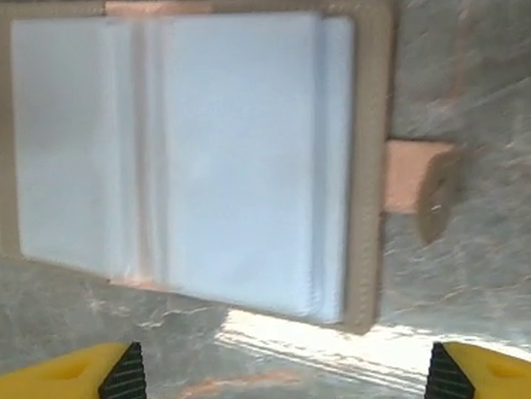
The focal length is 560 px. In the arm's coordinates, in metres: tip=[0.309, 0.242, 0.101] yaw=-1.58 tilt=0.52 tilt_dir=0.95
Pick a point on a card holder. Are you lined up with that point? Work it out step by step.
Card holder: pixel (192, 163)
Spot straight below the gripper: (404, 232)
Error right in the picture ≈ -0.069 m
Error up in the picture ≈ 0.017 m
Picture right, in the arm's axes = (cos(yaw), sin(yaw)) = (cos(-1.58), sin(-1.58)) = (-0.009, -1.000)
Picture up, in the arm's axes = (-sin(yaw), cos(yaw)) = (1.000, -0.009)
Move = error right × picture right + error up × picture up = -0.069 × (-0.009, -1.000) + 0.017 × (1.000, -0.009) = (0.018, 0.069) m
New position = tip + move = (0.309, 0.242) + (0.018, 0.069) = (0.327, 0.311) m
Length of the move = √(0.018² + 0.069²) = 0.071 m
Lined up (within 0.02 m)? 0.071 ≥ 0.02, so no
